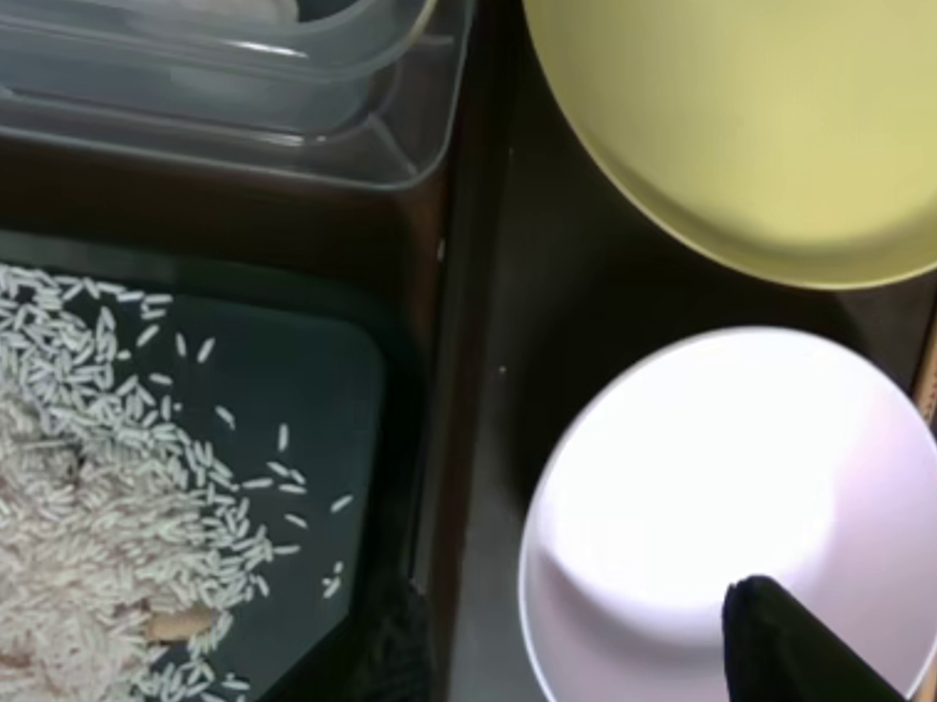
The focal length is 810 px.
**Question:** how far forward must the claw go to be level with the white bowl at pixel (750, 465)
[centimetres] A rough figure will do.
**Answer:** 13 centimetres

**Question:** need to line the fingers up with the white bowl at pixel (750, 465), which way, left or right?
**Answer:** right

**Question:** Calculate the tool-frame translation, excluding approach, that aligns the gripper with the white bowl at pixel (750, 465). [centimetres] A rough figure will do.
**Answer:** right: 6 centimetres / down: 7 centimetres

